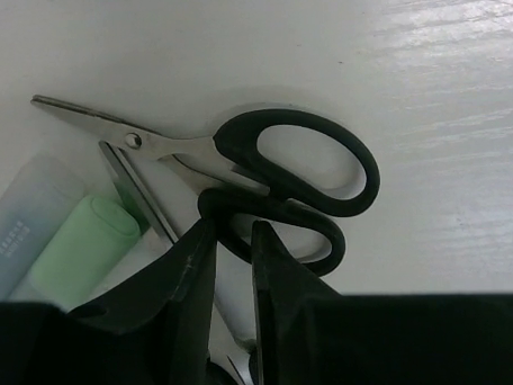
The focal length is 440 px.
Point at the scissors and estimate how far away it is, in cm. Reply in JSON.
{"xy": [236, 181], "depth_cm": 14.5}
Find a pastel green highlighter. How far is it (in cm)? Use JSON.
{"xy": [98, 232], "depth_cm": 14.5}
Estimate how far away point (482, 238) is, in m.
0.14
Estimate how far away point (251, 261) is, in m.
0.15
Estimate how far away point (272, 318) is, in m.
0.07
